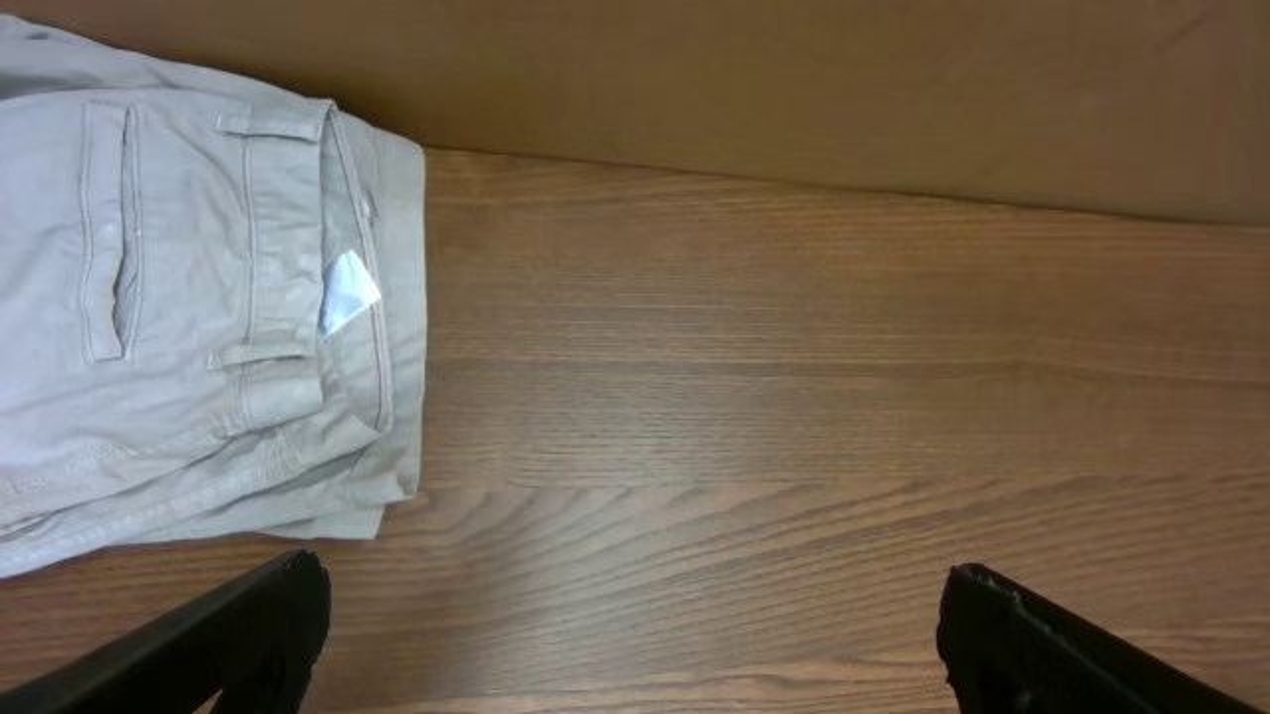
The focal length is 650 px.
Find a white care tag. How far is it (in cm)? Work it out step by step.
Pixel: (350, 296)
Edge pixels: (324, 274), (356, 317)
Span in pixels = sqrt((356 - 324)^2 + (317 - 274)^2) = 54 px
Real span ≈ 3.3 cm
Distance = focal length * real span / span in pixels = 650 * 3.3 / 54 = 39.7 cm
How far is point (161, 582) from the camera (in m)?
0.365
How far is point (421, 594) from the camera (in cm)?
39.6
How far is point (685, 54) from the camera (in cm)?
39.7
